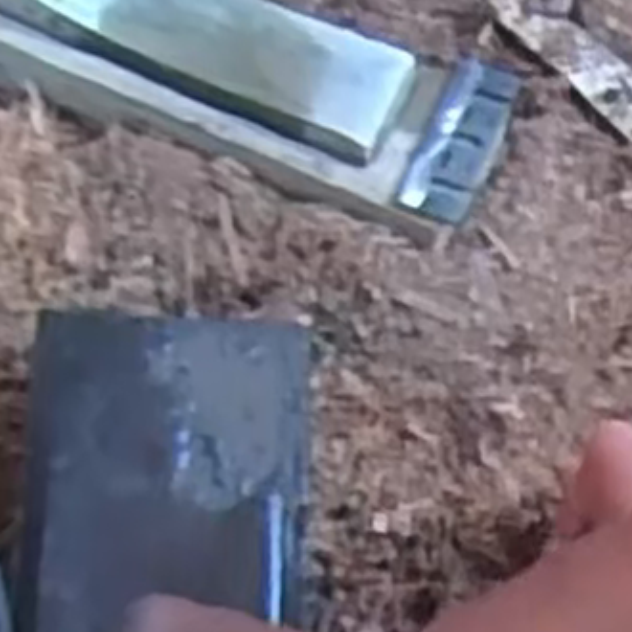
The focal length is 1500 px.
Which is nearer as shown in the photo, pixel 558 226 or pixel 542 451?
pixel 542 451

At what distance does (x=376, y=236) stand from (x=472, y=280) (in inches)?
1.71

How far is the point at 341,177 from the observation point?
0.612 metres

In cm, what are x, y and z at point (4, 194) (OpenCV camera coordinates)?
(-12.7, -4.9, 63.1)

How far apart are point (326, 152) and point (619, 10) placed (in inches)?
7.09

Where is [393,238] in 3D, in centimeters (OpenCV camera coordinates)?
(3.1, -3.1, 60.5)

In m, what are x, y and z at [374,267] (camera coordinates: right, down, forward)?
(0.023, -0.019, 0.597)

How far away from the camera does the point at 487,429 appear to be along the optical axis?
57.1 cm

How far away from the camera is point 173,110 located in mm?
631

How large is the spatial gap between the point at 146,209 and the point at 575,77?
0.204m

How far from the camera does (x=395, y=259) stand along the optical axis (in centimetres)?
60.2

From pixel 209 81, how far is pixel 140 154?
41 millimetres

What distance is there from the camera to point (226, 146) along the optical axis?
24.60 inches

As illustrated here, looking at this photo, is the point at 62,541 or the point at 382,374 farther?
the point at 382,374

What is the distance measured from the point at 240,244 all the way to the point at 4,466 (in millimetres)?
127

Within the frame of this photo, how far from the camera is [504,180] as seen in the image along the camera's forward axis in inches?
25.35

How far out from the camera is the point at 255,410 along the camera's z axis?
0.530 meters

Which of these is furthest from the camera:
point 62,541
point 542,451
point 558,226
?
point 558,226

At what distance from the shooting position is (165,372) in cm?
53.5

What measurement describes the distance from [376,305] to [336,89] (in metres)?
0.094

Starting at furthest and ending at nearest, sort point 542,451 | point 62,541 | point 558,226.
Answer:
1. point 558,226
2. point 542,451
3. point 62,541

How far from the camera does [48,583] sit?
1.613 feet
